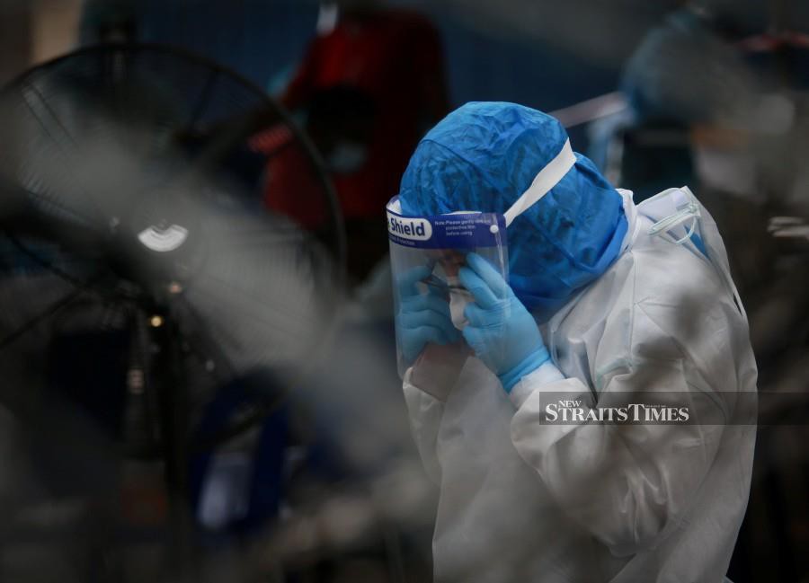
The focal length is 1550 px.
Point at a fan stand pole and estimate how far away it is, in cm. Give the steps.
Position in the image: (176, 449)
Endpoints: (165, 320), (184, 581)
Apparent size = √((184 − 165)² + (581 − 320)²) = 262 px
Actual size ≈ 35.8 cm
Distance = focal length × actual size / apparent size = 1550 × 35.8 / 262 = 211.8 cm
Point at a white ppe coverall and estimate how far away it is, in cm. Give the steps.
Position in the image: (598, 463)
Endpoints: (444, 582), (733, 286)
Apparent size = √((733 − 444)² + (582 − 286)²) = 414 px
Actual size ≈ 54.1 cm
Distance = focal length × actual size / apparent size = 1550 × 54.1 / 414 = 202.5 cm
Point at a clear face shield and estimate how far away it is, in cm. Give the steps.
Position in the image: (445, 258)
Endpoints: (396, 358), (565, 143)
Apparent size = √((565 − 396)² + (358 − 143)²) = 273 px
Actual size ≈ 36.9 cm
Distance = focal length × actual size / apparent size = 1550 × 36.9 / 273 = 209.5 cm
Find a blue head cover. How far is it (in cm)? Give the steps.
Position in the image: (500, 178)
Endpoints: (433, 128), (606, 268)
Apparent size = √((606 − 433)² + (268 − 128)²) = 223 px
Actual size ≈ 29.6 cm
Distance = focal length × actual size / apparent size = 1550 × 29.6 / 223 = 205.7 cm
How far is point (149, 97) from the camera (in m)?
2.31
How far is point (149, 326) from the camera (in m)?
2.33
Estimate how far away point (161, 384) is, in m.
2.29
